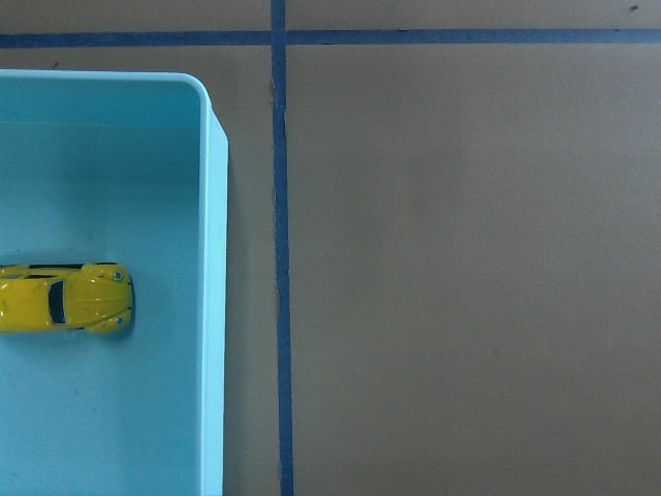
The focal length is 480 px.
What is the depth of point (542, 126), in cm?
35.9
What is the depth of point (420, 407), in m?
0.369
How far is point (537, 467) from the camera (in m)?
0.373
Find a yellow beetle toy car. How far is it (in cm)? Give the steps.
Position in the image: (64, 299)
Endpoints: (66, 266), (66, 330)
Span in the image = 330 − 266 = 64 px
True span ≈ 4.5 cm
Distance = focal length × true span ÷ span in the image = 480 × 4.5 ÷ 64 = 33.8 cm
